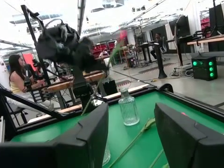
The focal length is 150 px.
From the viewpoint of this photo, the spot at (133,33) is 5.7 m away.
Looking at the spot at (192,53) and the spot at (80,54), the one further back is the spot at (192,53).
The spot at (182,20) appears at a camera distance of 3.8 m.
